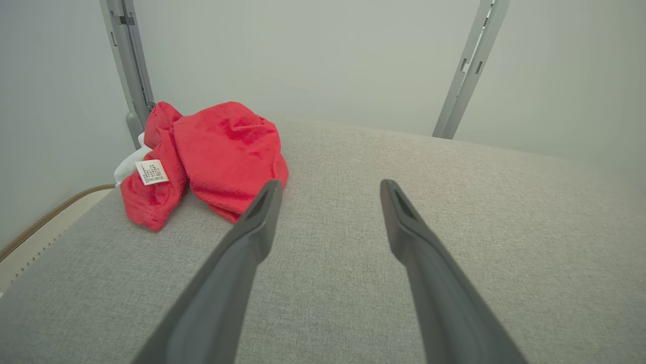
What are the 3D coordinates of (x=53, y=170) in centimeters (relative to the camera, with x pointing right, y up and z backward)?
(-57.3, 0.8, -49.6)

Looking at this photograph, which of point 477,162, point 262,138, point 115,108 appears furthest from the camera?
point 115,108

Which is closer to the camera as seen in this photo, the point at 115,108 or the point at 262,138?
the point at 262,138

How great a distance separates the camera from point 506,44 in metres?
0.675

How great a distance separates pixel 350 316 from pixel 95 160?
0.744m

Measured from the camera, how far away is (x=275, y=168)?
0.299 meters

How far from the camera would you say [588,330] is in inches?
8.01

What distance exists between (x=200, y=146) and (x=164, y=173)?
0.158 ft

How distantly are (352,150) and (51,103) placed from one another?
0.627 meters

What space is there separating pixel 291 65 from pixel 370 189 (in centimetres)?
57.8

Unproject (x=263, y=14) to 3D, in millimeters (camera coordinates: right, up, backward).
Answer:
(-166, 451, -685)

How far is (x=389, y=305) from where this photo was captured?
210mm

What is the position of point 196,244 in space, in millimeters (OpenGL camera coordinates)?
(-122, -69, -237)

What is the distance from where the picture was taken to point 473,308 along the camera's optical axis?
57 millimetres

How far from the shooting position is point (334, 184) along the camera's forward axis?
12.80 inches

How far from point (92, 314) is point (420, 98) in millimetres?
845

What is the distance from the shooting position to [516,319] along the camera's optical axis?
208mm

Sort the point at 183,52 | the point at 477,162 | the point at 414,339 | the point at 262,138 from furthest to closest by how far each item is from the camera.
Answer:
the point at 183,52
the point at 477,162
the point at 262,138
the point at 414,339

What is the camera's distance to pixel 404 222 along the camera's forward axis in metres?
0.081

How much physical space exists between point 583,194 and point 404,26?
568mm

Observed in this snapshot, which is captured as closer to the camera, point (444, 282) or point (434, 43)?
point (444, 282)

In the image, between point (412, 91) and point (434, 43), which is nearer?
point (434, 43)

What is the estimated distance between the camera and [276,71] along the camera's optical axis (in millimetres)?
766
